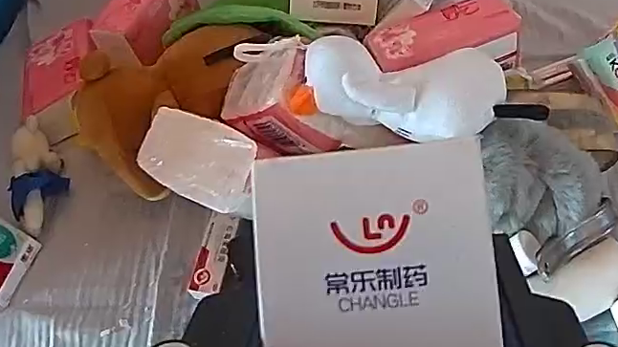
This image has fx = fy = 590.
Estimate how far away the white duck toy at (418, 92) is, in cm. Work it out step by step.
Actual size ≈ 12.1 cm
Edge pixels: (307, 81), (505, 101)
Apparent size = √((505 − 307)² + (101 − 81)²) = 199 px
Distance from the camera = focal length × actual size / apparent size = 590 × 12.1 / 199 = 35.9 cm
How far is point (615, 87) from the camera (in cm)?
44.1
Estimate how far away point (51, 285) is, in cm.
43.4
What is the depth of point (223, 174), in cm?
35.5
